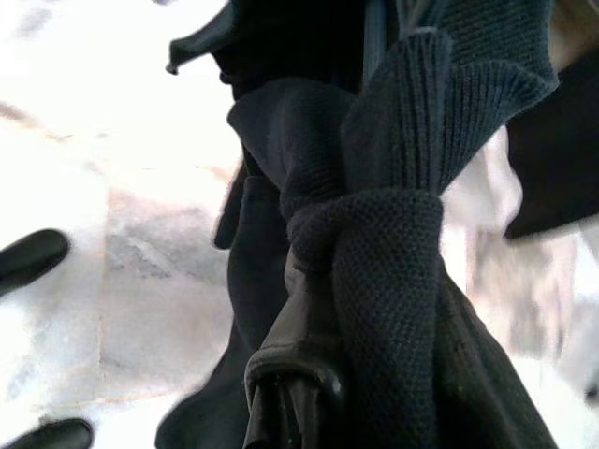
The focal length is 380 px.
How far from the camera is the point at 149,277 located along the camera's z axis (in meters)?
0.69

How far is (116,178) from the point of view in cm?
71.5

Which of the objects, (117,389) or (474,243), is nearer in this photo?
(117,389)

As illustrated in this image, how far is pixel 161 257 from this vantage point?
2.310ft

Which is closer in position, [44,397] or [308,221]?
[308,221]

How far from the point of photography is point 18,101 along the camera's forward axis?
696mm

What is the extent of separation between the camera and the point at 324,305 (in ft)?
0.21

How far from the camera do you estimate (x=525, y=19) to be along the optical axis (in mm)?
69

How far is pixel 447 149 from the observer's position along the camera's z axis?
6.2 centimetres

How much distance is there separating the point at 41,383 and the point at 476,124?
2.416ft

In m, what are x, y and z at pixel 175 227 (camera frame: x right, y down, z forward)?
(-0.242, 0.015, 0.727)

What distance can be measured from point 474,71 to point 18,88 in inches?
34.55

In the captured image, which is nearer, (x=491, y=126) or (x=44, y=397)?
(x=491, y=126)

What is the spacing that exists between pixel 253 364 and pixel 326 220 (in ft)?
0.09

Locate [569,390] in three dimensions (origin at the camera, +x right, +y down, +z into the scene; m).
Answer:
(0.694, 0.440, 0.966)

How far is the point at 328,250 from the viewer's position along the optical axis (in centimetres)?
6.4

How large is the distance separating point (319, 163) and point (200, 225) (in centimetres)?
69.1

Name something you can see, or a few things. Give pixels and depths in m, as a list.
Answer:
- knit (392, 233): 0.054 m
